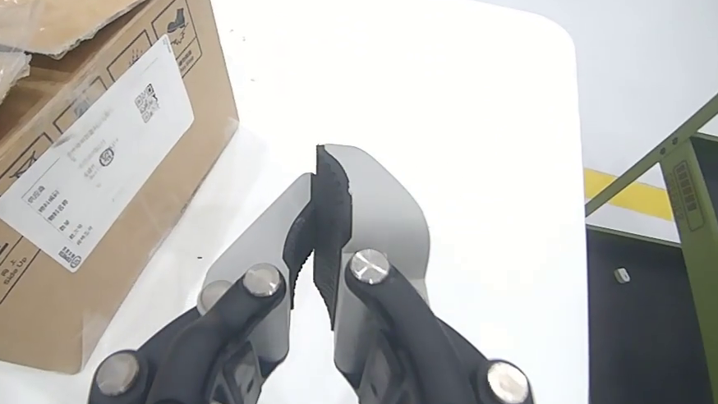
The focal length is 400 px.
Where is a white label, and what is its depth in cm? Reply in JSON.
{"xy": [71, 195], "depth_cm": 20.1}
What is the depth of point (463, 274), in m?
0.296
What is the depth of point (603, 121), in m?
1.186
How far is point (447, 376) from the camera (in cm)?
6.5
